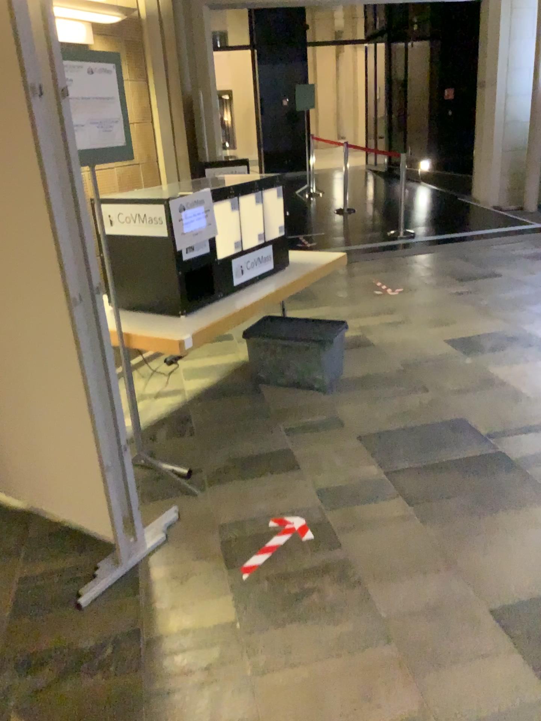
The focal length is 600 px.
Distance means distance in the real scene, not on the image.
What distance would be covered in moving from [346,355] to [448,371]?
694mm

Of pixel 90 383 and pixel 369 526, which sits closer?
pixel 90 383

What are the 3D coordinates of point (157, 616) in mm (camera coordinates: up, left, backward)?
(-880, 371, -2004)

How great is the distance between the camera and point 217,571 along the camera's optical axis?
7.22 feet

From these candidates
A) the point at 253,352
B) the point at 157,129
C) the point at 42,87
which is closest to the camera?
the point at 42,87

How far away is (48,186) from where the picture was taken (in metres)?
1.76

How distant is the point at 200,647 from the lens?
188 cm

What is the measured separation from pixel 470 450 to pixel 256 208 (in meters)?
1.63

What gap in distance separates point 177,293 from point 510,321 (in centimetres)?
281

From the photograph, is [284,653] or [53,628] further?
[53,628]

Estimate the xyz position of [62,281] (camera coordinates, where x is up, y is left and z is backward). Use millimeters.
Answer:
(220, 643, -1869)

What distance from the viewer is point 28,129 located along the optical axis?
1776 millimetres

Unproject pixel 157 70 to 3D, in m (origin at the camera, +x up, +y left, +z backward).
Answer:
(1.89, 0.75, -4.03)

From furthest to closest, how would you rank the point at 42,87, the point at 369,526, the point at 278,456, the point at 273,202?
the point at 273,202, the point at 278,456, the point at 369,526, the point at 42,87

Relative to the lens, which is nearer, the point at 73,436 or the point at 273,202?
the point at 73,436

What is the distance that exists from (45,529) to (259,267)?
5.47 feet

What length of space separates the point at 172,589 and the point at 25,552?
67 centimetres

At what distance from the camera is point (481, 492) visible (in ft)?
8.32

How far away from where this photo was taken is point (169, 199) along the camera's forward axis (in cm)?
264

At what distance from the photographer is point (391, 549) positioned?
2246 mm

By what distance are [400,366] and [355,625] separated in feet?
7.08

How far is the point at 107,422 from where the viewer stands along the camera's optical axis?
2.14 m

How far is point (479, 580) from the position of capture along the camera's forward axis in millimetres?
2059
